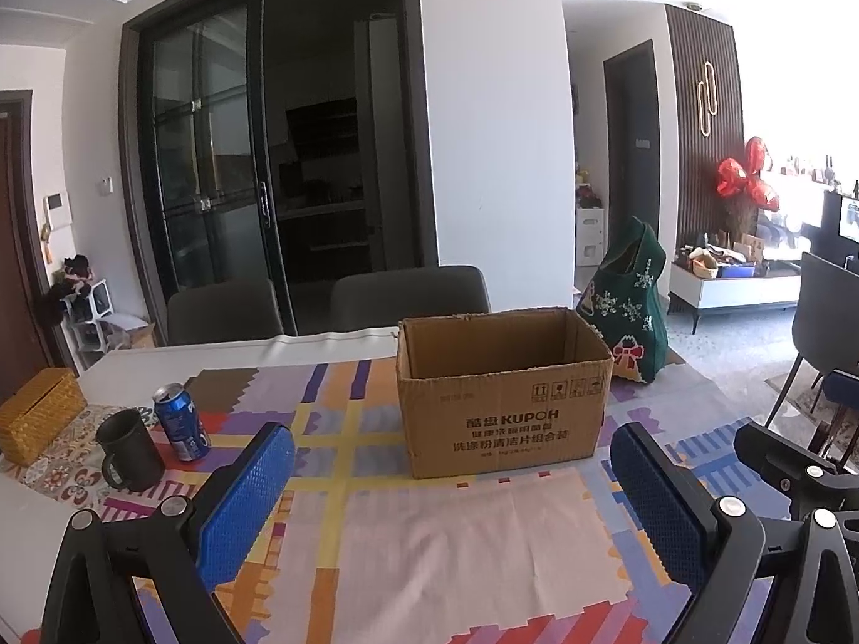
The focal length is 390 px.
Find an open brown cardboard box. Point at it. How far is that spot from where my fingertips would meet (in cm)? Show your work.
Where the fingertips would meet: pixel (451, 416), depth ≈ 13.1 cm
Open brown cardboard box: pixel (500, 394), depth ≈ 38.7 cm
Ahead = object depth - fingertip depth = 38.7 - 13.1 = 25.6 cm
Right of the fingertips ≈ 5.0 cm
Down from the fingertips ≈ 4.5 cm
Straight-line distance = sqrt(ahead^2 + right^2 + down^2) = sqrt(25.6^2 + 5.0^2 + 4.5^2) = 26.5 cm
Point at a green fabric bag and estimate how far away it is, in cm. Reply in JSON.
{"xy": [635, 302], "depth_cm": 54.6}
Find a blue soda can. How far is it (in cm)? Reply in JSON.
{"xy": [182, 423], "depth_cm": 42.5}
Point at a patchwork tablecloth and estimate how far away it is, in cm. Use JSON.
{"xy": [457, 547], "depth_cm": 34.3}
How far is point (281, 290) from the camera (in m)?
1.68
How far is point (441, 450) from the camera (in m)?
0.41
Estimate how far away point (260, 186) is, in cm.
149.9
